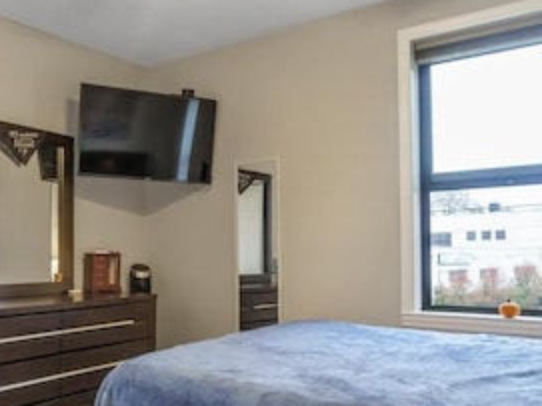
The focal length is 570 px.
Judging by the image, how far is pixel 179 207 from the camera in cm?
421

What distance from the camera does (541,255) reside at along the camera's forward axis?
127 inches

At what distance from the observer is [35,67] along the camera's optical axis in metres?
3.53

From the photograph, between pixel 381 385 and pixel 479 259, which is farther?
pixel 479 259

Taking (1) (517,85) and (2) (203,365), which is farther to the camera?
(1) (517,85)

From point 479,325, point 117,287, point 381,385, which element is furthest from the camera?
point 117,287

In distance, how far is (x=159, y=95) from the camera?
3821 millimetres

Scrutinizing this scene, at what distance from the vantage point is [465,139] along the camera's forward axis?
3477mm

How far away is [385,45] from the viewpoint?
3523mm

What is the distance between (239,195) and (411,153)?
1.15 metres

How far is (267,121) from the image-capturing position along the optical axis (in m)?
3.90

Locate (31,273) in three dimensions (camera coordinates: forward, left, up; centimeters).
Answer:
(336, 151, -44)

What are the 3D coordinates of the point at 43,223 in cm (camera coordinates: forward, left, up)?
(348, 148, -13)

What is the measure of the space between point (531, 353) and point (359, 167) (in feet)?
5.02

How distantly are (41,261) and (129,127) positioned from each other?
3.46ft

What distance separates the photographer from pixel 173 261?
420cm

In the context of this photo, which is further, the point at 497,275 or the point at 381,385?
the point at 497,275

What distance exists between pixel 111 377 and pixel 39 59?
2.52 meters

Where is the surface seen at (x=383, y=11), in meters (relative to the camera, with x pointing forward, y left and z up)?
(3.54, -0.60, 1.09)

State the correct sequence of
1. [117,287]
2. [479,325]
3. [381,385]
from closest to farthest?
1. [381,385]
2. [479,325]
3. [117,287]

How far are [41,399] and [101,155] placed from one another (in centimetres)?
159

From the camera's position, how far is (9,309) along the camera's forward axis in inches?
105

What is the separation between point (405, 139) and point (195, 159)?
1355 millimetres
